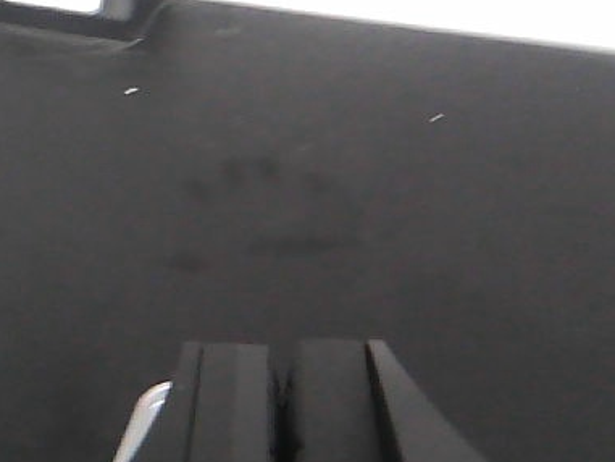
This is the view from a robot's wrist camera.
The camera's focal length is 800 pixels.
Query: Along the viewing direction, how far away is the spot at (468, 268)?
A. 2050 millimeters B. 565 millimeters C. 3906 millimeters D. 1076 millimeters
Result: B
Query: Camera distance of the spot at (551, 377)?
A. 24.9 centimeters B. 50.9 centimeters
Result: B
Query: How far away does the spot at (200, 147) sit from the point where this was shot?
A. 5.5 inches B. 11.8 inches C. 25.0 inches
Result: C
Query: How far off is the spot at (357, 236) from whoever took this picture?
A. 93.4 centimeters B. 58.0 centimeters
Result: B
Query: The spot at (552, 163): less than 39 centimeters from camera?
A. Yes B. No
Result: B
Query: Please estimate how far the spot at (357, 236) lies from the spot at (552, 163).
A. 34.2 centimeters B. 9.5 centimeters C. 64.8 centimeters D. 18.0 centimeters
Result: D
